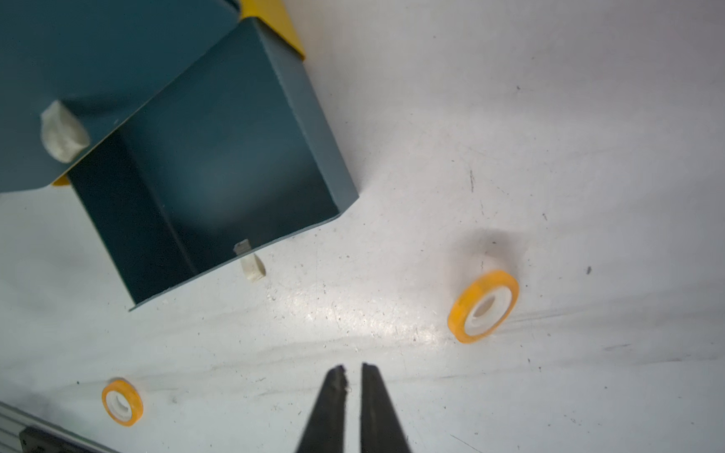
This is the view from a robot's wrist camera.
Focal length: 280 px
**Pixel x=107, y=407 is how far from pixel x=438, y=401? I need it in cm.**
38.9 cm

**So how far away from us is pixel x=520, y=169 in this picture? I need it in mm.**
191 mm

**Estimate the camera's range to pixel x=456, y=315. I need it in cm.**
21.4 cm

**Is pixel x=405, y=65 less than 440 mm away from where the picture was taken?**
yes

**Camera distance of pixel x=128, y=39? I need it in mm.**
114 mm

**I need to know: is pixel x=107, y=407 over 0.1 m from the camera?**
yes

